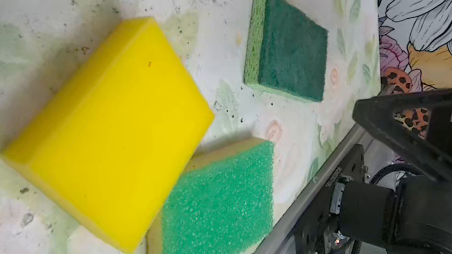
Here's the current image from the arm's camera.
open gripper how much for the yellow sponge located at (106,148)?
Answer:
About 3.3 inches
Looking at this photo, what's the depth of the yellow sponge located at (106,148)?
Answer:
About 6.2 inches
